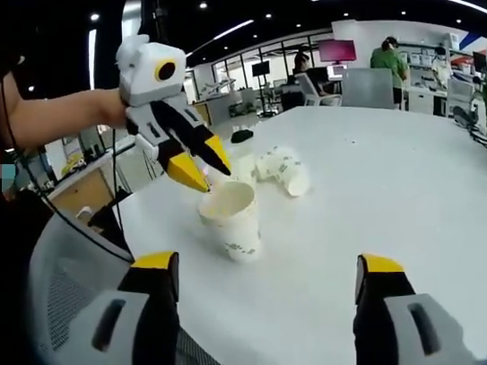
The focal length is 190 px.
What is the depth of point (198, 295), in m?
0.19
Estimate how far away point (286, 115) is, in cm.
106.4
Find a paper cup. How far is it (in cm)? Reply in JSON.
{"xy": [228, 210], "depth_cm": 24.9}
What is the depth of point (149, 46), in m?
0.15
